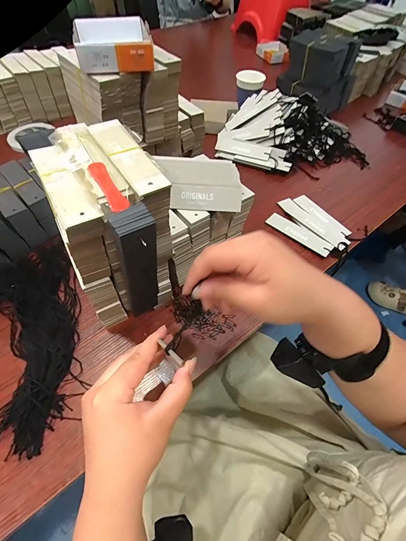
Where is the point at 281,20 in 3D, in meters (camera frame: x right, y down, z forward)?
(0.306, -0.972, 1.039)

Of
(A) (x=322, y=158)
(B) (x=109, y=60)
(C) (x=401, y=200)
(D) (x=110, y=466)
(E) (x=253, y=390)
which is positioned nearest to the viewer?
(D) (x=110, y=466)

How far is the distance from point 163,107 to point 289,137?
1.026 feet

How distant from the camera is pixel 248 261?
0.203 meters

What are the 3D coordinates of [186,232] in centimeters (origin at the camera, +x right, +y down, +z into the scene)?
(-2.3, -5.1, 35.7)

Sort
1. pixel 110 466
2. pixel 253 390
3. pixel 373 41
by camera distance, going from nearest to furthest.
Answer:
1. pixel 110 466
2. pixel 253 390
3. pixel 373 41

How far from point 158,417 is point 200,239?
0.811 feet

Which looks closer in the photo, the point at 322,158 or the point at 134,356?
the point at 134,356

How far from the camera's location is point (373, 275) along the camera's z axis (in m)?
1.395

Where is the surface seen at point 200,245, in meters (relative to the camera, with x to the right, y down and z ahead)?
(-0.004, -0.038, 0.401)

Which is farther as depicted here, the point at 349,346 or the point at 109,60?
the point at 109,60

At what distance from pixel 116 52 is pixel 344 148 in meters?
0.566

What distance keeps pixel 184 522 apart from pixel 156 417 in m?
0.132

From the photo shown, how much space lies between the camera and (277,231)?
50.6 cm

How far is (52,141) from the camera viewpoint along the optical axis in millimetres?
267

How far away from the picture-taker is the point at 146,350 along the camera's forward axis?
9.37 inches

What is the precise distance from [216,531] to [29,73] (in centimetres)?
92.7

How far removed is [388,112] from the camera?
0.803 m

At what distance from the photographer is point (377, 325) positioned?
0.809 feet

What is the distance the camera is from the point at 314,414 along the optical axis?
0.451 m

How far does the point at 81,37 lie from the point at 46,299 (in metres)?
0.390

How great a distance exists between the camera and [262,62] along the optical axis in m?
1.015
